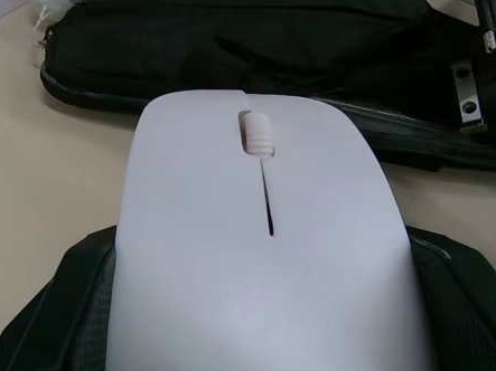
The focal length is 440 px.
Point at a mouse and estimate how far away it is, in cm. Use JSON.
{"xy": [270, 336], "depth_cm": 6.7}
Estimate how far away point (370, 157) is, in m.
0.093
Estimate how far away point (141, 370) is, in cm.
6.5
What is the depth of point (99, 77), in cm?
26.9
